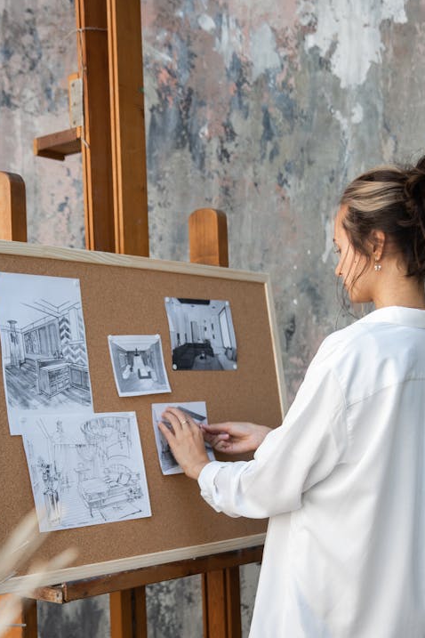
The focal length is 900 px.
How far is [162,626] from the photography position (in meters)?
3.01

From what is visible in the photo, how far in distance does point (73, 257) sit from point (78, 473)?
432mm

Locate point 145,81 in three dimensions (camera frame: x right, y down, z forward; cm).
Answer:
(-23, -80, 312)

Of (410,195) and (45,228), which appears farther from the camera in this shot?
(45,228)

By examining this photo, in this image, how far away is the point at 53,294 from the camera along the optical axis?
176 cm

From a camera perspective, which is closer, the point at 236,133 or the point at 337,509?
the point at 337,509

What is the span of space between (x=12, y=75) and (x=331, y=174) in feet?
3.72

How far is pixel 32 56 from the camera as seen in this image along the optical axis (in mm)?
3020

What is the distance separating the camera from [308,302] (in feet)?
10.5

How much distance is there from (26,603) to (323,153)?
6.66ft

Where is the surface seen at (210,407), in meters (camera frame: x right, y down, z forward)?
(-0.01, 0.20, 2.03)

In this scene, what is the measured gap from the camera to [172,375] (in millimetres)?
1952

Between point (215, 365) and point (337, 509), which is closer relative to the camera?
point (337, 509)

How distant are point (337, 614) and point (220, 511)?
1.11ft

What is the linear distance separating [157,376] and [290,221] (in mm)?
1415

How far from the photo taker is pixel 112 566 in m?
1.70

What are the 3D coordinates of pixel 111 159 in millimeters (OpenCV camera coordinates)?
(-231, -363, 2092)

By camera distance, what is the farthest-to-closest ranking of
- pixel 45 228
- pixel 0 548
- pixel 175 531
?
pixel 45 228, pixel 175 531, pixel 0 548

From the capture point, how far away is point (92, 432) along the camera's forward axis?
1.75m

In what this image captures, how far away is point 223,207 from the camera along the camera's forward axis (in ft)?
10.4

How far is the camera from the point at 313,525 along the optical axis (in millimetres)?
1585

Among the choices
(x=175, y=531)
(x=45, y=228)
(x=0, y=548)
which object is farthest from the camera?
(x=45, y=228)

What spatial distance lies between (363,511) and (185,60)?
2.04m
